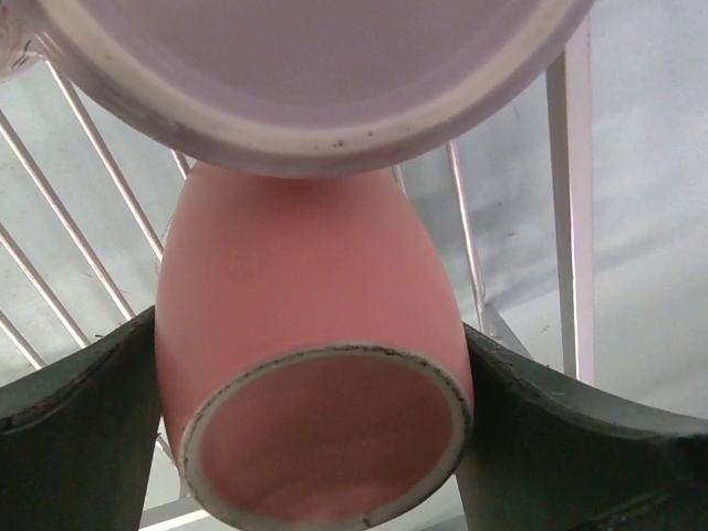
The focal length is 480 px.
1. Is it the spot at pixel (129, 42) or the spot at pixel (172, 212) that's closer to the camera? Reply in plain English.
In the depth comparison of the spot at pixel (129, 42) and the spot at pixel (172, 212), the closer one is the spot at pixel (129, 42).
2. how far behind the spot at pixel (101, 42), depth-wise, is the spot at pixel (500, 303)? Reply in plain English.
The depth gap between the spot at pixel (101, 42) and the farther spot at pixel (500, 303) is 21.5 cm.
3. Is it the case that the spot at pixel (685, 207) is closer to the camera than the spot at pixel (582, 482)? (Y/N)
N
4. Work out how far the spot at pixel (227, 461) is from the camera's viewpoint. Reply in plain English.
From the lens, the spot at pixel (227, 461) is about 9.4 cm away.
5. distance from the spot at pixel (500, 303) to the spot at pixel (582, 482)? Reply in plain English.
A straight line from the spot at pixel (500, 303) to the spot at pixel (582, 482) would be 22.1 cm long.
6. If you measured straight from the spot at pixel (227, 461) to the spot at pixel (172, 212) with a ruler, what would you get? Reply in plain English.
The distance of the spot at pixel (227, 461) from the spot at pixel (172, 212) is about 14.6 cm.
